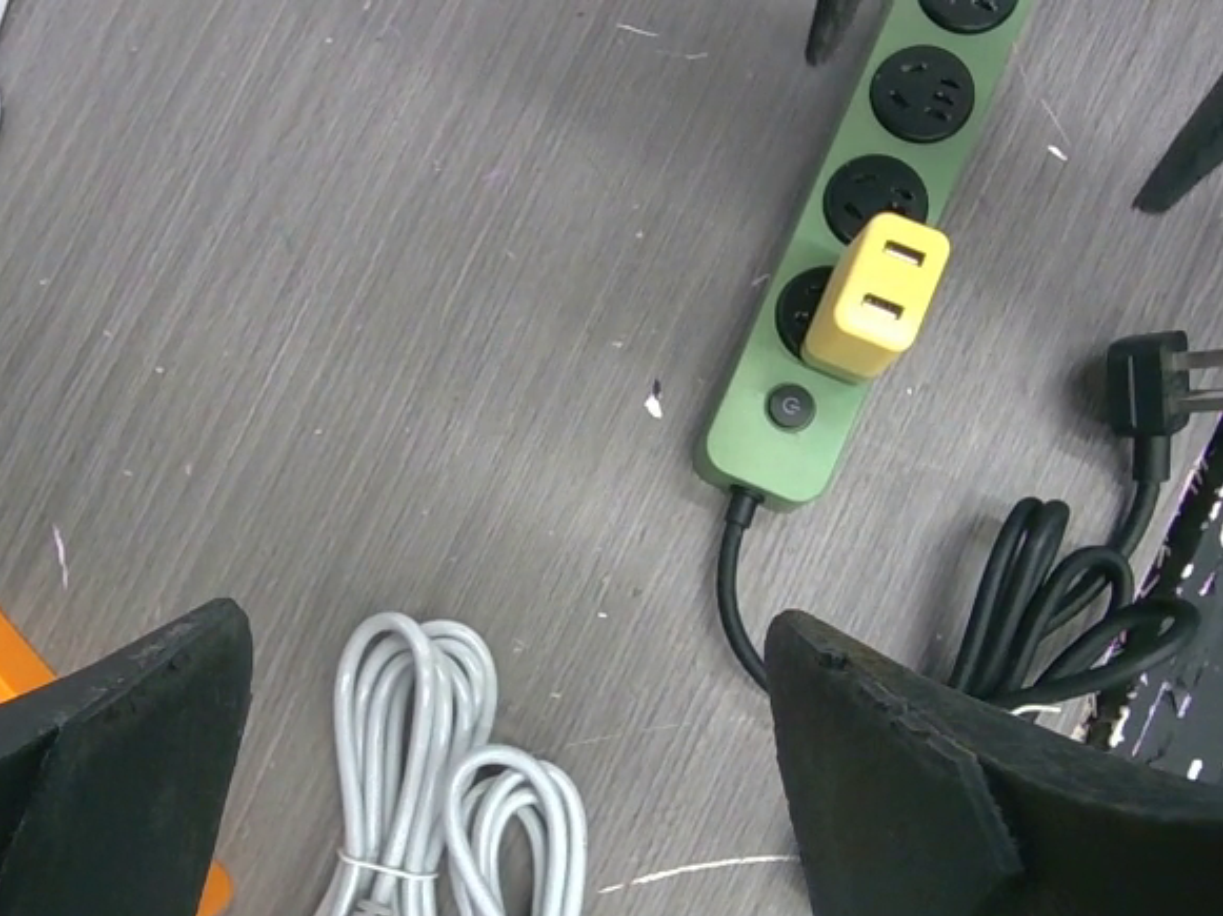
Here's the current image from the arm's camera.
How broad is the yellow plug? Roughly is fine. Answer: 3 cm.
how long the yellow plug is? Roughly is fine. Answer: 5 cm.
which is deeper the yellow plug or the green power strip Answer: The green power strip.
